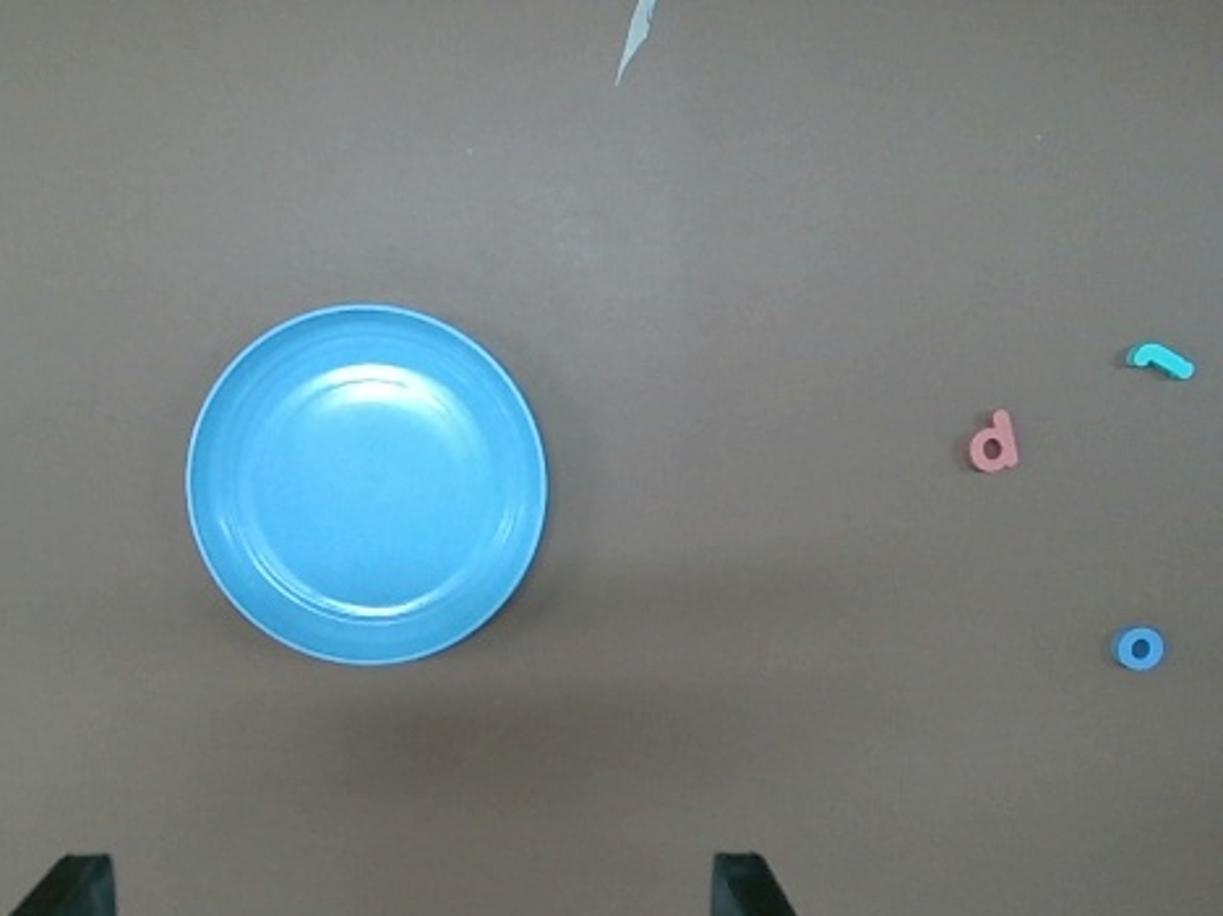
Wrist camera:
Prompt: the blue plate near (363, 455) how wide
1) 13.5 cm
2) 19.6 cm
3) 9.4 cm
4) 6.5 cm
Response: 2) 19.6 cm

